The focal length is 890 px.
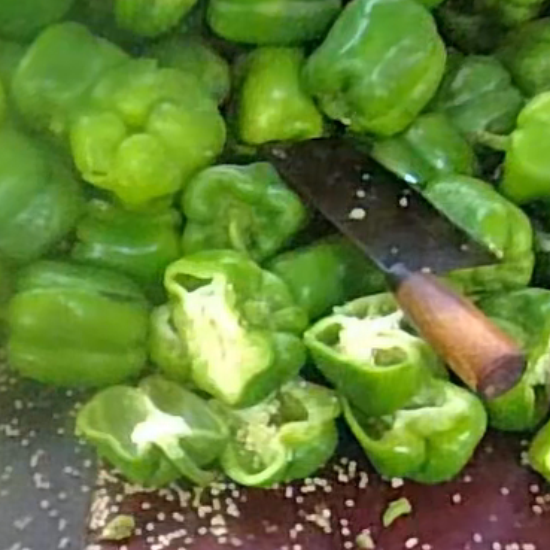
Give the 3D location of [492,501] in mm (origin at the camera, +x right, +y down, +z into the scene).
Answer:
(141, 148, 584)

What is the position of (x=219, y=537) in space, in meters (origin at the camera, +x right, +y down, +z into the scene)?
(-0.035, 0.167, 0.553)

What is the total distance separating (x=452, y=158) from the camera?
70.8 centimetres

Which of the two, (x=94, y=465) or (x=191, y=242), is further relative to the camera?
(x=191, y=242)

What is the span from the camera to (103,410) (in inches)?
23.47

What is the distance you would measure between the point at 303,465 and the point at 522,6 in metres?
0.424

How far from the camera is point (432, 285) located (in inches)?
20.78

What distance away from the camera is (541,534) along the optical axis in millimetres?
574

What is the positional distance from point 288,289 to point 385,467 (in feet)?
0.439

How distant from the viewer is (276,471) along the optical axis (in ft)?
1.832

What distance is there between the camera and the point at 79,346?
603 mm

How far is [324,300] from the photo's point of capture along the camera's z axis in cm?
61.9

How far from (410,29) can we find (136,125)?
0.670 ft

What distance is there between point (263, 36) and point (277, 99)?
0.161 feet

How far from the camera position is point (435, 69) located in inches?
26.26

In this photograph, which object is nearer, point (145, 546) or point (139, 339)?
point (145, 546)

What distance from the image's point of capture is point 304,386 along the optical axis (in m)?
0.603

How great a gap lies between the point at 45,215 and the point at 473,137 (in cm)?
32.5

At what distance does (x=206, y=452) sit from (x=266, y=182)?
0.185 meters

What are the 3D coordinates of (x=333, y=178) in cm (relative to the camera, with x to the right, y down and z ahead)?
(4.4, -7.4, 71.2)
